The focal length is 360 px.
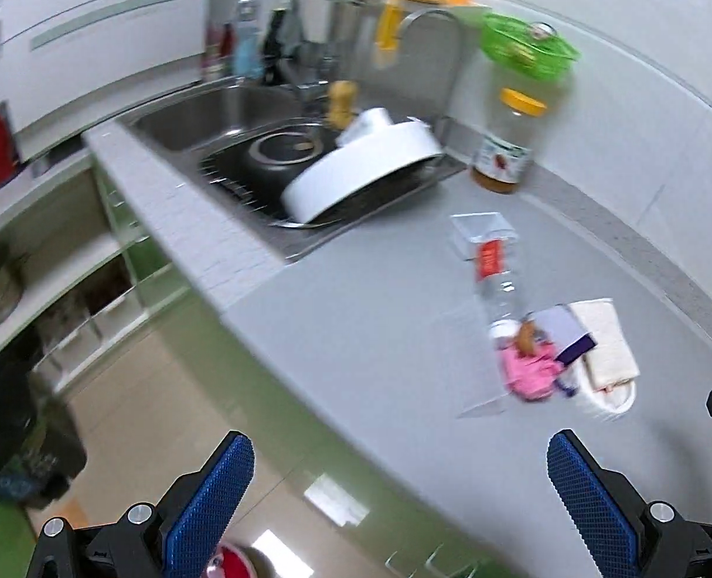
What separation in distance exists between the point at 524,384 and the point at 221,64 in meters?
1.13

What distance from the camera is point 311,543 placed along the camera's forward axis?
0.83m

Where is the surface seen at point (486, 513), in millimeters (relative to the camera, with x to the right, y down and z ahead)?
(100, 177, 232)

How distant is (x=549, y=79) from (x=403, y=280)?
39.5 cm

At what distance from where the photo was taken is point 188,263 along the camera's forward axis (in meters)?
0.38

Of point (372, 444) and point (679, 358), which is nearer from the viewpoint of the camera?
point (372, 444)

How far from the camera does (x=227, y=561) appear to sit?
728 mm

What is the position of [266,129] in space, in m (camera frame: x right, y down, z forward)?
(-0.186, -0.324, 0.662)

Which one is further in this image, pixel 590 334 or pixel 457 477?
pixel 590 334

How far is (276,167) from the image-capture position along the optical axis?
0.53m

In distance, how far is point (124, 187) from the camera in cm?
48.6

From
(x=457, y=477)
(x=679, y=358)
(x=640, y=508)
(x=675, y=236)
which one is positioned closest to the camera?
(x=640, y=508)

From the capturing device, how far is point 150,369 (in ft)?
3.78

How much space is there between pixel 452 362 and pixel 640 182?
460 mm

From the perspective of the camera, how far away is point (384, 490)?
0.28 meters

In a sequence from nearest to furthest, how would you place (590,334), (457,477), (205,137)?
(457,477)
(590,334)
(205,137)

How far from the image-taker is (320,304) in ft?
1.18

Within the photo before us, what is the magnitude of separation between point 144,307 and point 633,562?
142.6 centimetres

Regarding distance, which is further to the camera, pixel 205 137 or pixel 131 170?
pixel 205 137

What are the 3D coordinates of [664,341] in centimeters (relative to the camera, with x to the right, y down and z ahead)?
(45.5, 6.2, 38.7)

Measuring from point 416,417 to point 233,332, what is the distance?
0.19 meters

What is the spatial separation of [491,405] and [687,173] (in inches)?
19.49

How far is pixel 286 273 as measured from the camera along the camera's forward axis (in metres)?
0.38
